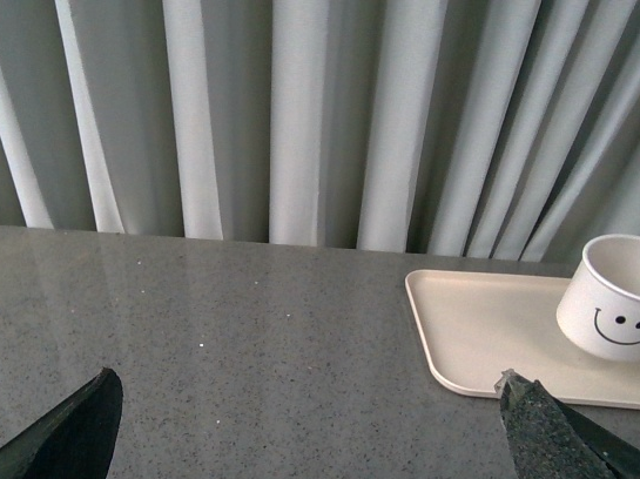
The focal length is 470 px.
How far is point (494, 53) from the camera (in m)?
0.519
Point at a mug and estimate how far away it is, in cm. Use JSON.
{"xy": [600, 304], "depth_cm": 39.8}
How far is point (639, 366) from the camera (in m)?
0.460
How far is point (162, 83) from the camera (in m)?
0.617
